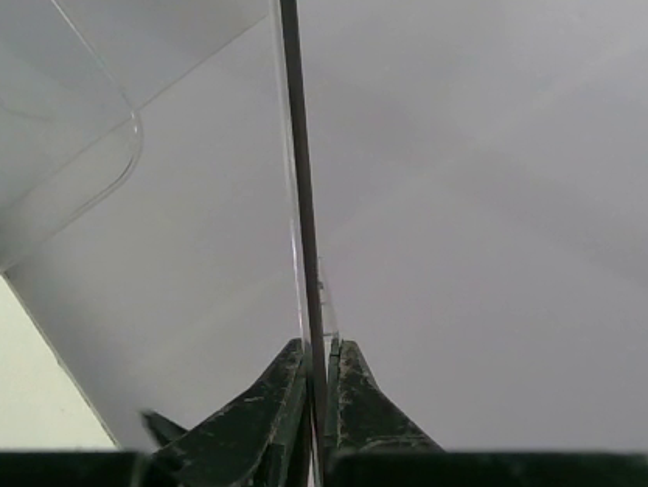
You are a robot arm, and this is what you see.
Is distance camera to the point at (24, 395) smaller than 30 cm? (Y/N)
N
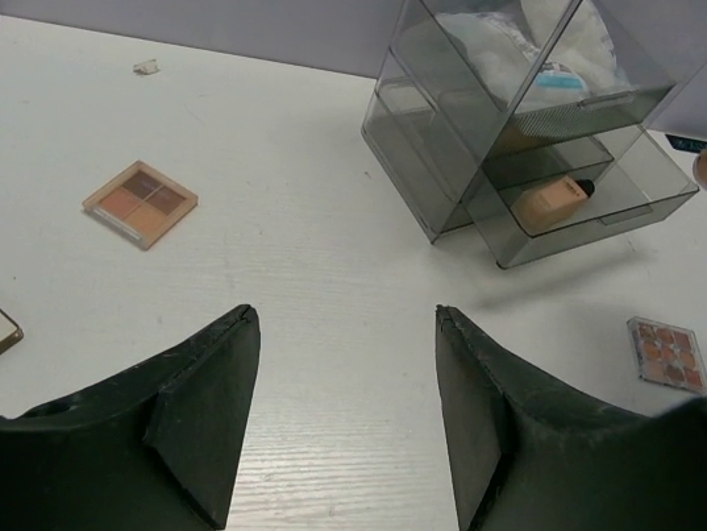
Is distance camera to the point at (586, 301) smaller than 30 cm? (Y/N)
N
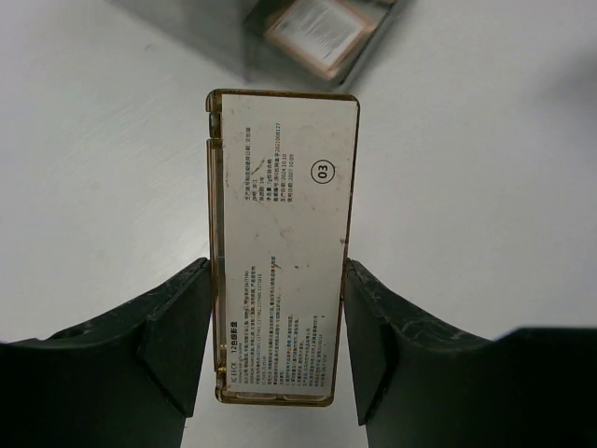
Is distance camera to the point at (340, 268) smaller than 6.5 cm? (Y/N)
N
